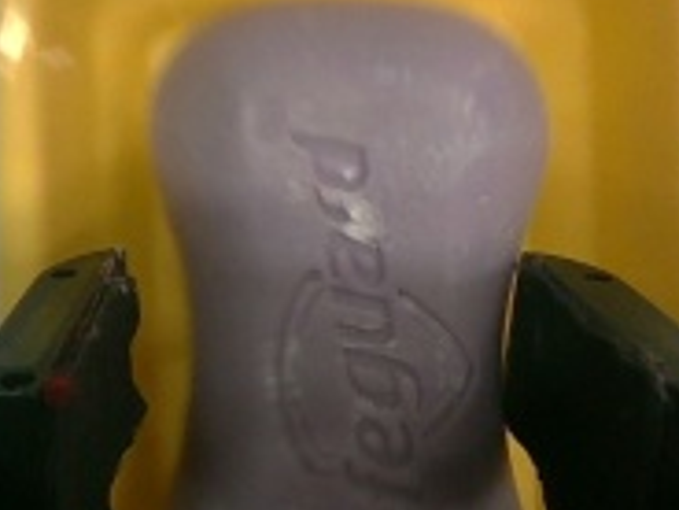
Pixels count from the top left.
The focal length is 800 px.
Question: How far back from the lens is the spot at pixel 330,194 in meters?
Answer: 0.081 m

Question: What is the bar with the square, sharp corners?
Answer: The bar's corners are actually rounded, and it looks like a bar of soap.

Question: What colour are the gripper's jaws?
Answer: The gripper's jaws are dark, close to black.

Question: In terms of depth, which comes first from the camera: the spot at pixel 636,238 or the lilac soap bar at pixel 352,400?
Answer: the lilac soap bar at pixel 352,400

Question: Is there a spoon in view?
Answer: No, there isn't.

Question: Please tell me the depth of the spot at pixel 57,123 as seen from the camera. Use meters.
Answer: 0.098 m

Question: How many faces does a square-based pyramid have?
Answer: A square-based pyramid has five faces.

